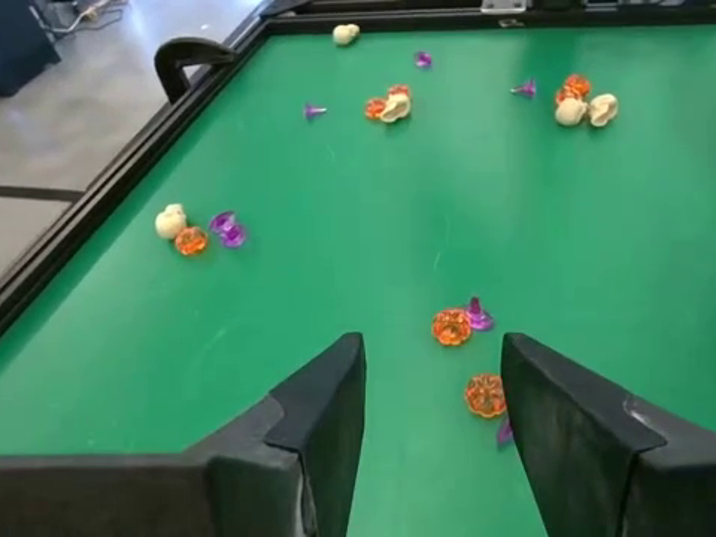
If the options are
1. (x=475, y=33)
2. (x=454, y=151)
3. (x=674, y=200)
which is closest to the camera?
(x=674, y=200)

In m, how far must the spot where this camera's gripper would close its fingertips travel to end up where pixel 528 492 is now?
0.15

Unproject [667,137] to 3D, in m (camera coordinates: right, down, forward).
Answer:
(0.253, -0.107, 0.378)

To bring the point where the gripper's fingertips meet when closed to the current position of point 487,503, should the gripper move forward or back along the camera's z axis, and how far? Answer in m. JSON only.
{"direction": "forward", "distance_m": 0.109}

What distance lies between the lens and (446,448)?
9.46 inches

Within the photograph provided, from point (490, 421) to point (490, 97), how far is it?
0.33 m

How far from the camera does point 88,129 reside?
2.26 m

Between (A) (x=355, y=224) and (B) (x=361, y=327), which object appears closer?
(B) (x=361, y=327)

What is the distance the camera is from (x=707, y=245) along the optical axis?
0.978 feet

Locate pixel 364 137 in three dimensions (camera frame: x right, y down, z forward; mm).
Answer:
(7, -122, 453)

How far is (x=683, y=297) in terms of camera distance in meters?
0.27

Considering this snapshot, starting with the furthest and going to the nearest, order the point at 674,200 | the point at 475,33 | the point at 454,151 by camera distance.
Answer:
the point at 475,33 > the point at 454,151 > the point at 674,200

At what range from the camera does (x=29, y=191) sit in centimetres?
198.4

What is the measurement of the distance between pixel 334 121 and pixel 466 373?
307 millimetres

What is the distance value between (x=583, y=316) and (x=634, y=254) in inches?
2.58

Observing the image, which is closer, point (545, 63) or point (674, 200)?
point (674, 200)

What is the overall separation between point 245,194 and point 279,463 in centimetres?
39.1

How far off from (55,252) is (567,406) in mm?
430

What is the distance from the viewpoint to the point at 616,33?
1.654 ft

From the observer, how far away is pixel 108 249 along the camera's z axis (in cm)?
41.0

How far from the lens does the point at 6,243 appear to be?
5.836 ft

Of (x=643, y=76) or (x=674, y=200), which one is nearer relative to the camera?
(x=674, y=200)

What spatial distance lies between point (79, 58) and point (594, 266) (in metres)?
3.29

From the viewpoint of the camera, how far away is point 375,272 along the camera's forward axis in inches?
13.31

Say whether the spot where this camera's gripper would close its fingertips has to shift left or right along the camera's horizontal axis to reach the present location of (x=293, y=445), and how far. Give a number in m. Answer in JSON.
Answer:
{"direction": "left", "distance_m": 0.025}

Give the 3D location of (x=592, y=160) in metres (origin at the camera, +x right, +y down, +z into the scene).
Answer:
(0.188, -0.087, 0.375)

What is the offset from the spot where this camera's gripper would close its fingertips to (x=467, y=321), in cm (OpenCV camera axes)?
(5.0, 1.2, 18.4)
